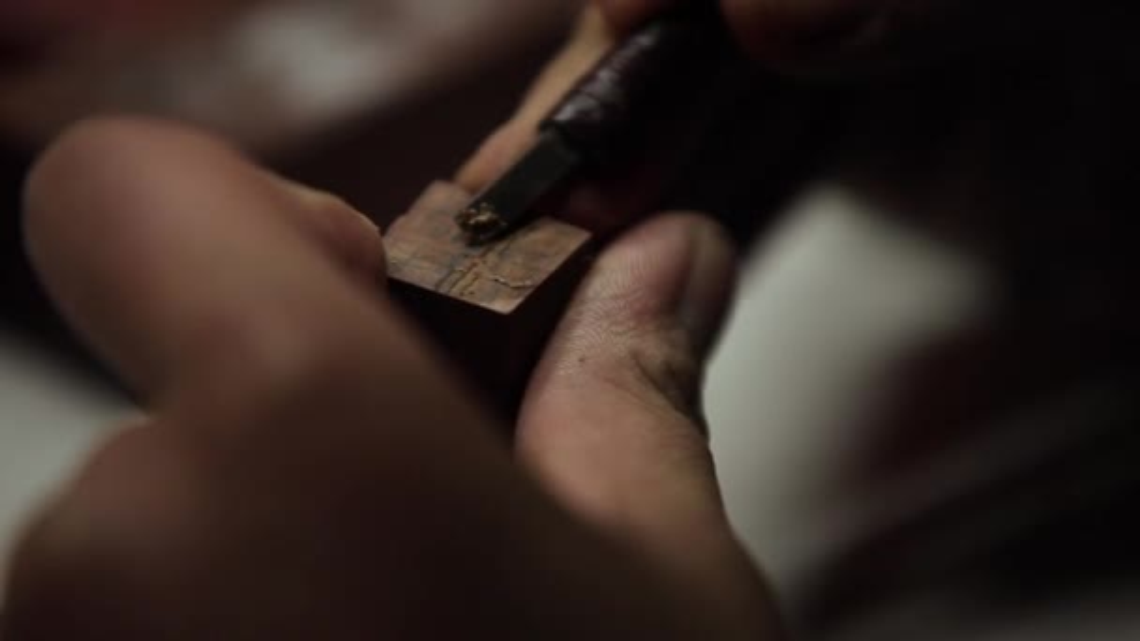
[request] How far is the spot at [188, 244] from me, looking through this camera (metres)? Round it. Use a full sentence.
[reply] The spot at [188, 244] is at a depth of 0.19 metres.
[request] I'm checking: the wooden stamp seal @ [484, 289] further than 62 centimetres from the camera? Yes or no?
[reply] no
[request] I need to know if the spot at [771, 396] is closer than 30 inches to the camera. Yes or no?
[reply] yes
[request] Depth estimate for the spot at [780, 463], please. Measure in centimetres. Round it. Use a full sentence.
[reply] The camera sees the spot at [780, 463] at a depth of 38 centimetres.
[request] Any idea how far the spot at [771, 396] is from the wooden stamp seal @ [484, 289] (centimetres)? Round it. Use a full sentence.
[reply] As the crow flies, the spot at [771, 396] to the wooden stamp seal @ [484, 289] is 13 centimetres.
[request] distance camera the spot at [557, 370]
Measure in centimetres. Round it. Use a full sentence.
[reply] Along the camera's viewing axis, the spot at [557, 370] is 25 centimetres out.
